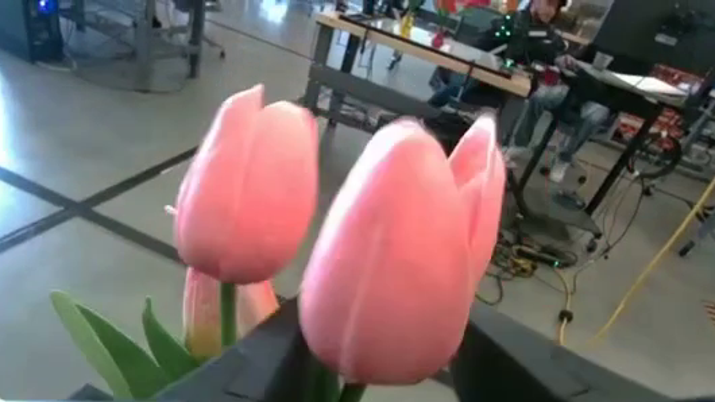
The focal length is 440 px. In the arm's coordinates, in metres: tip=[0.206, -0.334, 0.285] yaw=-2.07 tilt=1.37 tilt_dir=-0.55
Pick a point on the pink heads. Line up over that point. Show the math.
Pink heads: pixel (391, 256)
Spot straight below the gripper: (390, 312)
Error right in the image ≈ -0.013 m
Error up in the image ≈ -0.026 m, ignoring height (the point only appears above the landing spot because of the viewpoint)
Image right, in the arm's axes = (cos(yaw), sin(yaw)) = (cos(-2.07), sin(-2.07)) = (-0.479, -0.878)
Image up, in the arm's axes = (-sin(yaw), cos(yaw)) = (0.878, -0.479)
Move = error right · image right + error up · image up = -0.013 · (-0.479, -0.878) + (-0.026) · (0.878, -0.479) = (-0.017, 0.024) m
Goal = tip + move = (0.206, -0.334) + (-0.017, 0.024) = (0.189, -0.310) m
Distance to move = √((-0.017)² + 0.024²) = 0.029 m
Lined up before moving (within 0.02 m)? 0.029 ≥ 0.02, so no
